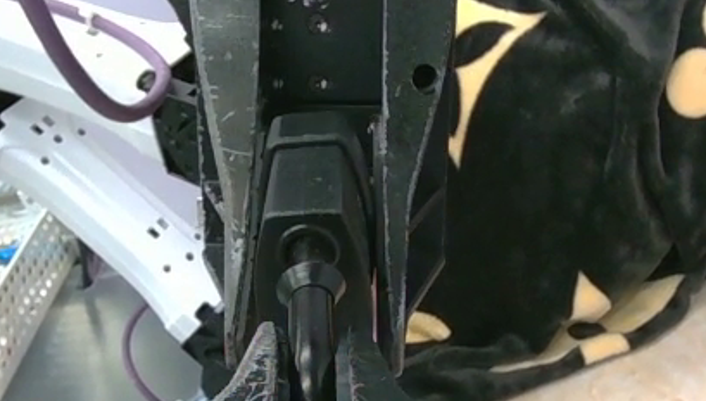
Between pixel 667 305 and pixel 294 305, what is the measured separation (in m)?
0.52

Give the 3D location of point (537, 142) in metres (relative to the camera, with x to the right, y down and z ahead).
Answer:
(0.136, -0.042, 0.555)

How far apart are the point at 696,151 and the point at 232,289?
1.469ft

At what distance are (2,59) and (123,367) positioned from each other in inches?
14.75

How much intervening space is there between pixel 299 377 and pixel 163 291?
1.346 feet

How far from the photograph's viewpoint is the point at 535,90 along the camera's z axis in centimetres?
55.9

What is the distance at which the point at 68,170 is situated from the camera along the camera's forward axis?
50.7 cm

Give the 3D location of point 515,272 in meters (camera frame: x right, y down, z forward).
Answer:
(0.124, 0.055, 0.570)

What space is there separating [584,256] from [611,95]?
0.389 ft

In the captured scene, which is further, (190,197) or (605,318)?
(605,318)

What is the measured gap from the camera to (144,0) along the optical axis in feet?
2.34

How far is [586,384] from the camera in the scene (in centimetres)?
56.6

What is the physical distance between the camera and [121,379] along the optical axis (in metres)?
0.71

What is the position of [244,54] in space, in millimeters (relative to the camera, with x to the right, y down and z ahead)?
(-30, -40, 208)

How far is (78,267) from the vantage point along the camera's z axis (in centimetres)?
87.9

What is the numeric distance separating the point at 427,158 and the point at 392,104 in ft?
0.10

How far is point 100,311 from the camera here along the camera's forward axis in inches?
31.48

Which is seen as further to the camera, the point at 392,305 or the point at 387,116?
the point at 387,116

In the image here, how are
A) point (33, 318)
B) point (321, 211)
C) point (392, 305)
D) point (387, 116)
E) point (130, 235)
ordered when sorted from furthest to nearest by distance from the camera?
point (33, 318), point (130, 235), point (387, 116), point (392, 305), point (321, 211)

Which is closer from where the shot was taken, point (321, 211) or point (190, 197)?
point (321, 211)

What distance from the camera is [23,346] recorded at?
773mm

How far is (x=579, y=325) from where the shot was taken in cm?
58.9

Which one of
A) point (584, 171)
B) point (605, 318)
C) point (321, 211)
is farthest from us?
point (605, 318)
